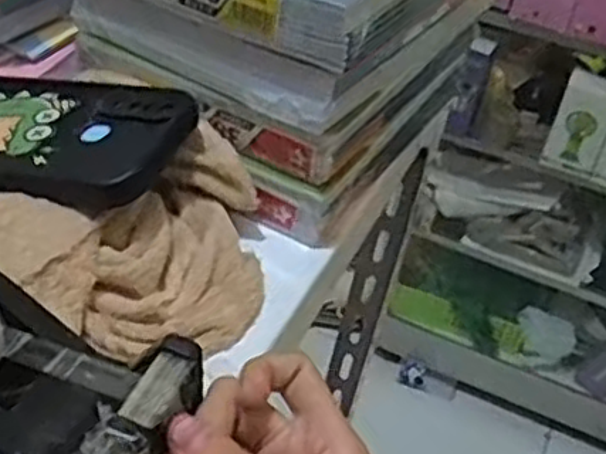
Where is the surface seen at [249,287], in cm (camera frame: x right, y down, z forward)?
(-2.6, 2.9, 42.7)

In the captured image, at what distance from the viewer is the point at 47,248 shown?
1.283ft

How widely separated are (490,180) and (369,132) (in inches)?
44.88

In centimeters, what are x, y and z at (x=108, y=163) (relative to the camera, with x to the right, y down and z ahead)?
(-9.1, -3.0, 41.2)

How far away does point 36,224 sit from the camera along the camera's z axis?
397mm

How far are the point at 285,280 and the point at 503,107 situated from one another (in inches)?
44.41

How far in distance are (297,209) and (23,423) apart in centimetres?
20.0

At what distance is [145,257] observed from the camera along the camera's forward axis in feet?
1.35

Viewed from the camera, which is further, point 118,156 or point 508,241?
point 508,241

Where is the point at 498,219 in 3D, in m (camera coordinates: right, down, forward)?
(0.345, -0.014, 1.617)

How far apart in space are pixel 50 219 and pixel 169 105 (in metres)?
0.08

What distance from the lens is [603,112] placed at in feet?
4.67

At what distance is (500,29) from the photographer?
140.4 cm

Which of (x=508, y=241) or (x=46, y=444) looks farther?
(x=508, y=241)

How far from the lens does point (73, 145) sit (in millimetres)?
425

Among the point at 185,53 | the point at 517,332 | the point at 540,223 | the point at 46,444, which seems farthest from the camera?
the point at 517,332

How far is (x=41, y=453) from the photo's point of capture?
29.9 centimetres

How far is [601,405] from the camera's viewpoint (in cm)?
175.6

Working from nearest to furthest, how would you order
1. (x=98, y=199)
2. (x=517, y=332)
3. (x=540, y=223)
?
1. (x=98, y=199)
2. (x=540, y=223)
3. (x=517, y=332)

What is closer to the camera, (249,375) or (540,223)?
(249,375)

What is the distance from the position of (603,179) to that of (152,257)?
119.5 cm

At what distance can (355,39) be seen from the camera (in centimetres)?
40.1

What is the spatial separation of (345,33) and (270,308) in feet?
0.44
